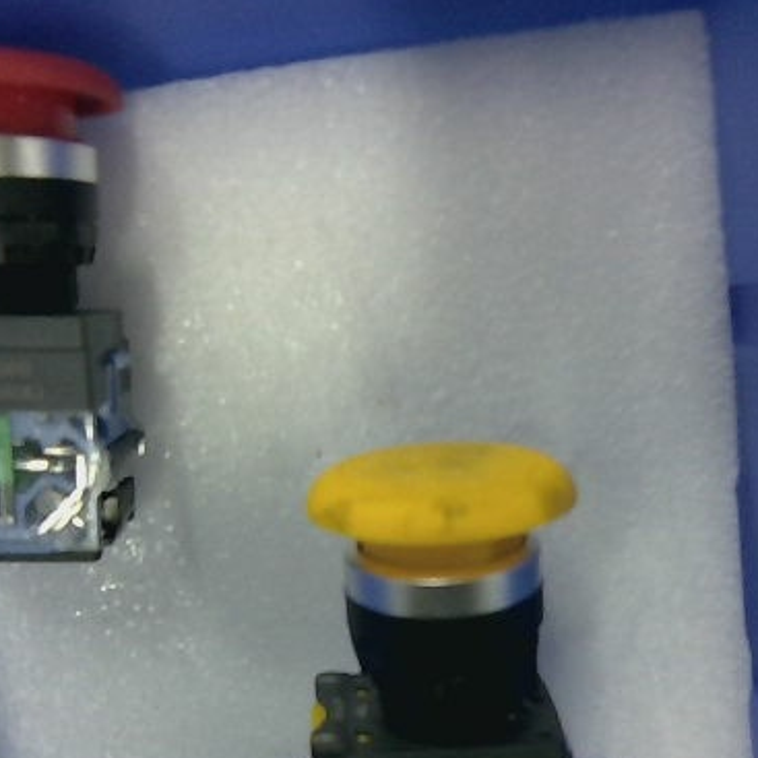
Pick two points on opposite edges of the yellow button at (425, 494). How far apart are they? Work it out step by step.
Physical size ≈ 4.1 cm
Edges: (310, 494), (575, 494)
Size in pixels = 575 - 310 = 265 px
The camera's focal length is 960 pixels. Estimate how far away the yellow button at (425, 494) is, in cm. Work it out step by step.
Distance from the camera = focal length * physical size / size in pixels = 960 * 4.1 / 265 = 14.9 cm
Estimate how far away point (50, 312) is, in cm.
15.7
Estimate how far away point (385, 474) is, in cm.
15.0
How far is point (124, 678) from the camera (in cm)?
19.6
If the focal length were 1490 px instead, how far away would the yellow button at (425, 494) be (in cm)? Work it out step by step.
Distance from the camera = focal length * physical size / size in pixels = 1490 * 4.1 / 265 = 23.1 cm
